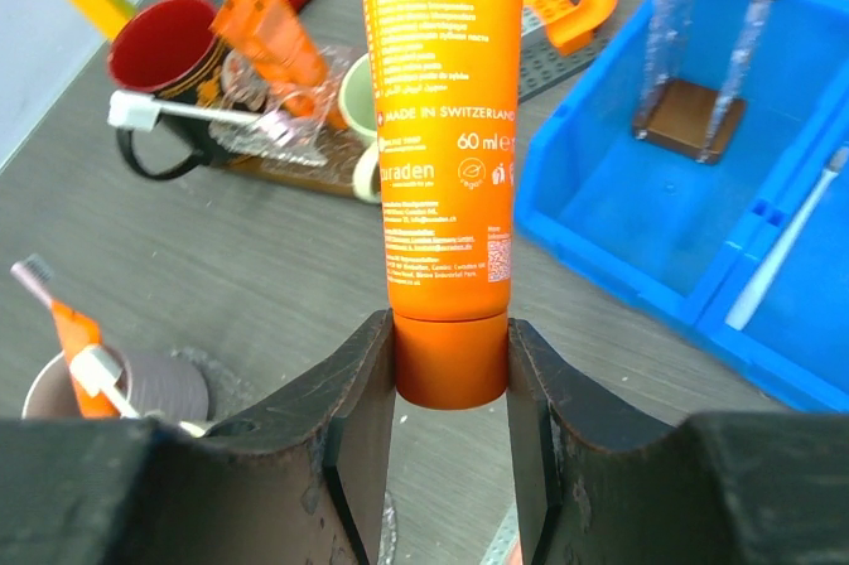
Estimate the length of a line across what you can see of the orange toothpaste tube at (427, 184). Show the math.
Real size ≈ 3.0 cm
Edges: (381, 184), (512, 184)
Size in pixels = 512 - 381 = 131 px
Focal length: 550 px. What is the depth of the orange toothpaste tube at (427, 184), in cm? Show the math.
Depth = focal length · real size / size in pixels = 550 · 3.0 / 131 = 12.6 cm
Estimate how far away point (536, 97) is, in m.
0.522
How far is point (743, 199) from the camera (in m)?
0.439
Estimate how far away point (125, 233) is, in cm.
56.1
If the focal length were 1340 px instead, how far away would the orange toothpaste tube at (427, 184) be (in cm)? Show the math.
Depth = focal length · real size / size in pixels = 1340 · 3.0 / 131 = 30.7 cm
